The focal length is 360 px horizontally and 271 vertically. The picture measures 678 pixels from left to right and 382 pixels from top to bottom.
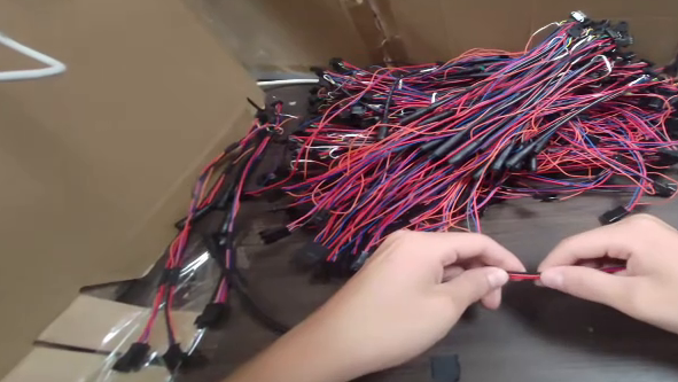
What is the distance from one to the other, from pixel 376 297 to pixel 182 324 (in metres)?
0.194

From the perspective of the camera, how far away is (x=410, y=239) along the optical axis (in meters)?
0.195

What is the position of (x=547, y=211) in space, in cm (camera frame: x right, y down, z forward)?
(17.3, 2.7, 27.2)

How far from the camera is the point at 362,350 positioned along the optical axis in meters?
0.173

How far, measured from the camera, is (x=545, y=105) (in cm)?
25.2

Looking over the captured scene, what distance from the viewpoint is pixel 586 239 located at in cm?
16.9

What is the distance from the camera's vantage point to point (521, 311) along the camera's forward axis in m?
0.227

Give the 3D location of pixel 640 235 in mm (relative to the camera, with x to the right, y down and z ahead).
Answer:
(148, 33, 146)

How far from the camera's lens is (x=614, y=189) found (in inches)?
10.48

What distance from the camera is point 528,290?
23.5 cm

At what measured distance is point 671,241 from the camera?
13.6 centimetres

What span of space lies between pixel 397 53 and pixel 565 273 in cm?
40.4

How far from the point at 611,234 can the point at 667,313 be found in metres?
0.052

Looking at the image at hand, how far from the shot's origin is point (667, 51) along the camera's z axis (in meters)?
0.295

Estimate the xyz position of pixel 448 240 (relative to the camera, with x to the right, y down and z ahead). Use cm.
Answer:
(5.9, 3.6, 19.2)

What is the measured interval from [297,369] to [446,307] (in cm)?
6.8
